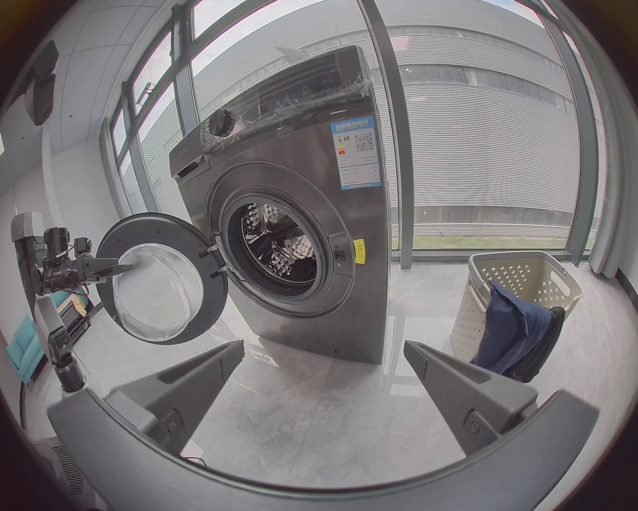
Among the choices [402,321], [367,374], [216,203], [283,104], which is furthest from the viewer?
[402,321]

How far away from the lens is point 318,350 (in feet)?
2.016

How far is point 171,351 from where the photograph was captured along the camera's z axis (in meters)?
0.718

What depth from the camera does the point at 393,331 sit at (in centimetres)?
65.7

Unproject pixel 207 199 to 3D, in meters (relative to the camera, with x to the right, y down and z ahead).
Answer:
(-0.308, -0.157, 0.411)

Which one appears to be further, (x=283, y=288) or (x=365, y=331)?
(x=283, y=288)

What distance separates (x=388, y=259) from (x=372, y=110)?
260mm

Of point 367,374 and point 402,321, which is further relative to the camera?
point 402,321

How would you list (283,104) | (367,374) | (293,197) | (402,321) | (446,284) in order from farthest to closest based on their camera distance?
(446,284)
(402,321)
(367,374)
(293,197)
(283,104)

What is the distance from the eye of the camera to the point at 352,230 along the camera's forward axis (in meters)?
0.317

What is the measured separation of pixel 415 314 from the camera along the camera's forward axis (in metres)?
0.703

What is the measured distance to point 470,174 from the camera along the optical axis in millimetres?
716

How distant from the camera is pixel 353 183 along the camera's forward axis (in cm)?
27.1

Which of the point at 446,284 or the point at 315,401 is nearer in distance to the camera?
the point at 315,401

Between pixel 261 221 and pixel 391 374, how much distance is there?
77.8cm

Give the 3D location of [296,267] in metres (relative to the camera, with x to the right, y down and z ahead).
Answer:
(-0.082, 0.041, 0.605)

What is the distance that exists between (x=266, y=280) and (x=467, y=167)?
115.6 centimetres

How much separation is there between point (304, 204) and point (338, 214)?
0.071 m

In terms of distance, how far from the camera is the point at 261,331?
70.3cm

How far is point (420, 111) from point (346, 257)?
91.8 centimetres

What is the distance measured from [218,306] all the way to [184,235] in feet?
0.854

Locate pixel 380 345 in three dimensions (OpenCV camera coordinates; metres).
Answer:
(0.185, 0.273, 0.471)

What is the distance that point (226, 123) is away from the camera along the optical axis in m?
0.266
